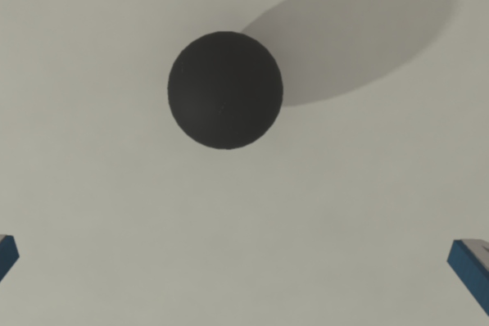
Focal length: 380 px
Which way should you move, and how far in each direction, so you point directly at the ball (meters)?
0.003 m left; 0.010 m up
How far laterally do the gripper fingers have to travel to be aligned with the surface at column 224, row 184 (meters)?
0.006 m left
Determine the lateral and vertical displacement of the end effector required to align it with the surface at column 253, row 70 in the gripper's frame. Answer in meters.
0.010 m right; 0.019 m up
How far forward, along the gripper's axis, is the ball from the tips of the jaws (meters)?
0.109 m
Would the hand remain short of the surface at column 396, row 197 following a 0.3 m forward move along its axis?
nope
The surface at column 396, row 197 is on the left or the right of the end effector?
right
